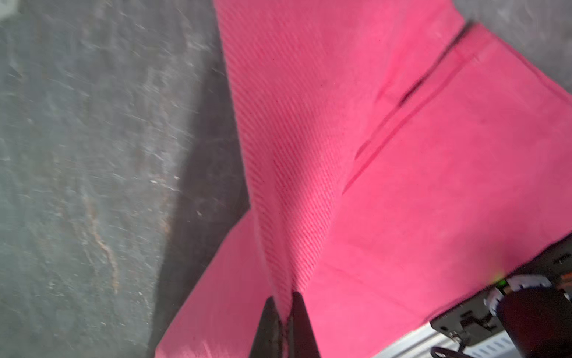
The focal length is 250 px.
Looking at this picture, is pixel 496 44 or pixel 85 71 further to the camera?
pixel 85 71

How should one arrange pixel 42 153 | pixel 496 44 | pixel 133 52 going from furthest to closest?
1. pixel 42 153
2. pixel 133 52
3. pixel 496 44

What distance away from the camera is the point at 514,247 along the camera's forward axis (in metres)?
0.230

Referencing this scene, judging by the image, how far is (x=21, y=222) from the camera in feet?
1.039

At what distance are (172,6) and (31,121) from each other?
0.197 metres

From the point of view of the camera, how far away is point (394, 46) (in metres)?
0.171

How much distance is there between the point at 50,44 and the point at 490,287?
18.89 inches

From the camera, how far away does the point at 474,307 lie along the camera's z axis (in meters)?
0.270

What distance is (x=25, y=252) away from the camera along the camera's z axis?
34.1cm

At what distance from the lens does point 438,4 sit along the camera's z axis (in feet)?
0.555

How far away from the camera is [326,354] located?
31.8cm

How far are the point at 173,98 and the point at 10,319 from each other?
0.508 m

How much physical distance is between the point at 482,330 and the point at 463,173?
0.192m

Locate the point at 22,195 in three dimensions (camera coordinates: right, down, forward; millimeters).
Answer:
(-320, 19, 298)

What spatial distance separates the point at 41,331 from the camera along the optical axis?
1.389ft

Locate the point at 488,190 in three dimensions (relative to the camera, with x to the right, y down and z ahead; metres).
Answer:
(0.174, 0.009, 0.213)

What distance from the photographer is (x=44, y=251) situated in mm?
335

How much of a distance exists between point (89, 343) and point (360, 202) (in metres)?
0.506

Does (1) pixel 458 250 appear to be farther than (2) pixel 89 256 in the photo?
No

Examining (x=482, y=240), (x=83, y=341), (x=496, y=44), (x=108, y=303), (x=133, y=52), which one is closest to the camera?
(x=496, y=44)

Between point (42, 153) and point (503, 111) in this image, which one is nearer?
point (503, 111)

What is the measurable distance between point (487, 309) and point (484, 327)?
2.7cm

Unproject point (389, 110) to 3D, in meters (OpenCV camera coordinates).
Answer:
(0.079, -0.049, 0.189)
